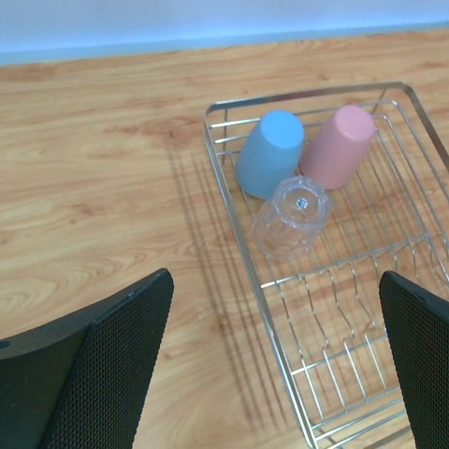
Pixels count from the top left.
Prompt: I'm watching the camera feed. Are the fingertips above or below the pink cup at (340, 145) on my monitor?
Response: below

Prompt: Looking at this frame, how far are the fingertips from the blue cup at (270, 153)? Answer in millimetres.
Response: 281 mm

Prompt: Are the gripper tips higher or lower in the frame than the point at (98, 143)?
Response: lower

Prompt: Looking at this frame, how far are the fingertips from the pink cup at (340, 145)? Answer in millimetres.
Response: 327 mm

